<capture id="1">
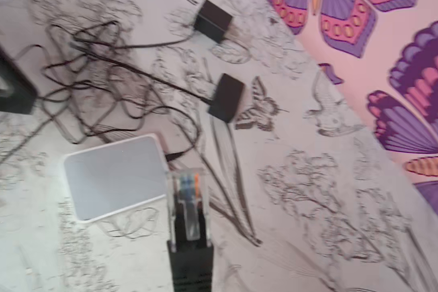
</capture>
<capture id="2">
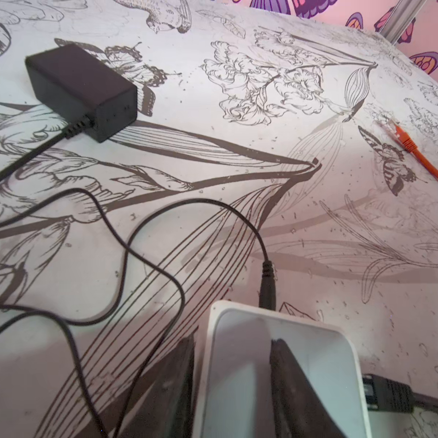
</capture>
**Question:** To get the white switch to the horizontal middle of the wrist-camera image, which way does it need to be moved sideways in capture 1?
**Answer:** Right.

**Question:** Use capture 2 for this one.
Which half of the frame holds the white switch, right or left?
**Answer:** Right.

